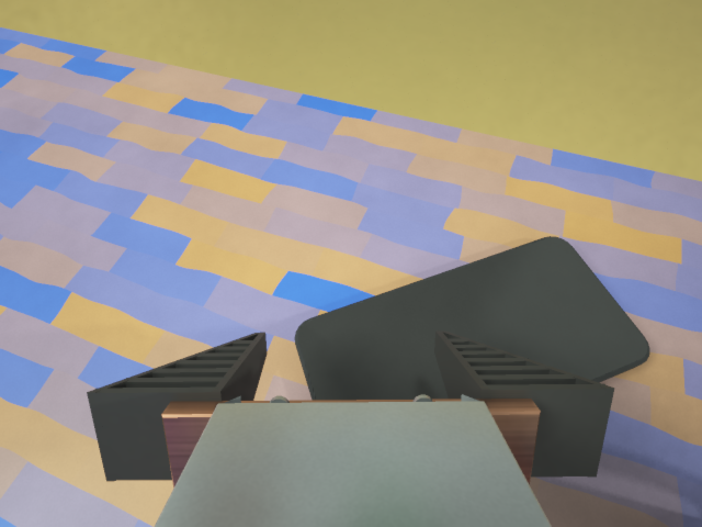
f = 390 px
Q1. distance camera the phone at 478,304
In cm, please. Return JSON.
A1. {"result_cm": 19.0}

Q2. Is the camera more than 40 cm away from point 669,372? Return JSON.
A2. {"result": false}

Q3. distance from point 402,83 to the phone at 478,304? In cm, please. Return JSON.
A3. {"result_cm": 130.2}

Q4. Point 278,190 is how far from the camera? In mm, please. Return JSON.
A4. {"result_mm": 243}

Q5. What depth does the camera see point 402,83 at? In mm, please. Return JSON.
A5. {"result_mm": 1326}

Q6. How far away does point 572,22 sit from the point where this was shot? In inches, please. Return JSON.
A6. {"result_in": 58.6}

